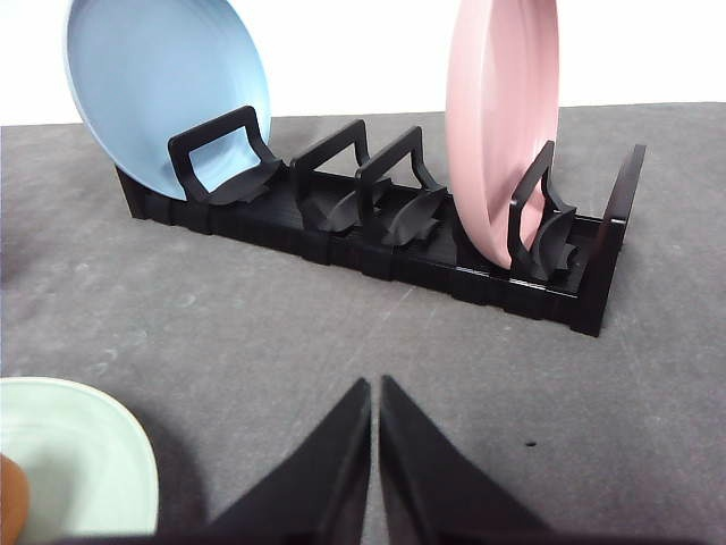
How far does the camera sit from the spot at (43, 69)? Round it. About 0.70 metres from the camera.
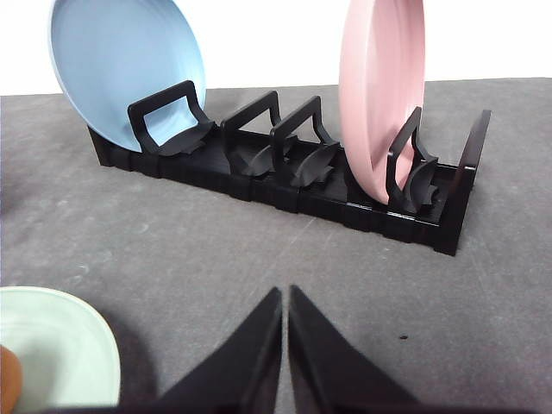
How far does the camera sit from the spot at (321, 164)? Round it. About 0.41 metres from the camera.
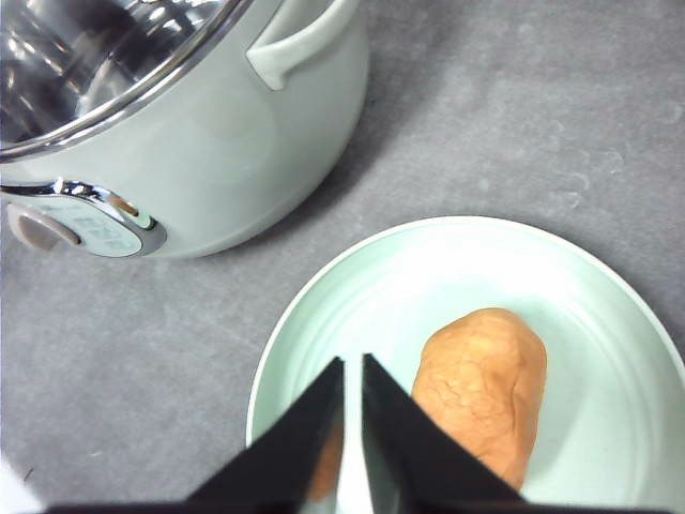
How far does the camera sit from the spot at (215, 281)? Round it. About 0.32 metres from the camera.
